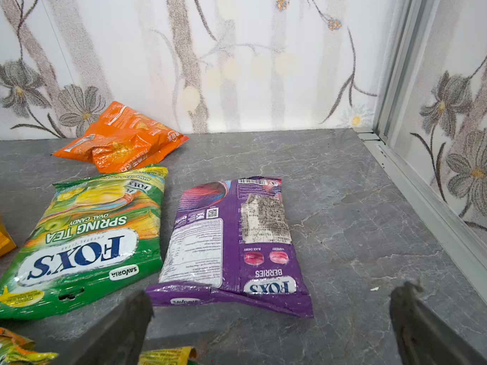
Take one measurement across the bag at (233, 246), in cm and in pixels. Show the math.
Actual size: about 12.9 cm
Opposite edges: (229, 301), (239, 179)
Apparent size = sqrt((239 - 229)^2 + (301 - 179)^2) = 122 px
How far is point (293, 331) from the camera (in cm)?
19.5
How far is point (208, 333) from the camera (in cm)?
19.4
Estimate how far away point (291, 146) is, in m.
0.429
